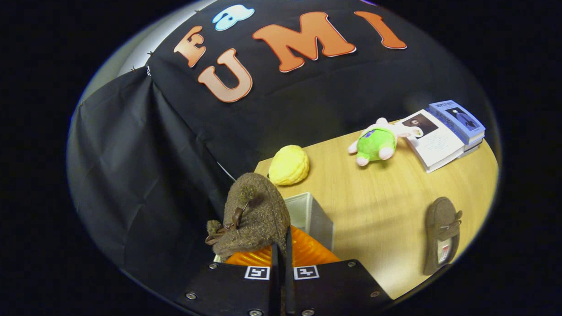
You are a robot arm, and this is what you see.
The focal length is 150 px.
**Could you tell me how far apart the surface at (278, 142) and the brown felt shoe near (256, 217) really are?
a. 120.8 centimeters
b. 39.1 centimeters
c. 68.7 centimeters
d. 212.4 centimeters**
c. 68.7 centimeters

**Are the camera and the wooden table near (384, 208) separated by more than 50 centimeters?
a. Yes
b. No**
b. No

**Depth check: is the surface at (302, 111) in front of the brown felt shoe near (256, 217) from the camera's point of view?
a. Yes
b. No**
b. No

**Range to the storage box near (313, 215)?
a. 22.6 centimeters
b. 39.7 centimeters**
a. 22.6 centimeters

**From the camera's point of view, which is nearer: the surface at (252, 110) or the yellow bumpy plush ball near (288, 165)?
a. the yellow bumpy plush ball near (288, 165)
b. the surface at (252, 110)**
a. the yellow bumpy plush ball near (288, 165)

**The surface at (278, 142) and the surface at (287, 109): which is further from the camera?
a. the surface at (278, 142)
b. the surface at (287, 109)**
a. the surface at (278, 142)

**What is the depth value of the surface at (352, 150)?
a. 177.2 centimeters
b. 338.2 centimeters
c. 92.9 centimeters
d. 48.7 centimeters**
d. 48.7 centimeters

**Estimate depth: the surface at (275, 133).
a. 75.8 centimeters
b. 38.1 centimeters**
a. 75.8 centimeters

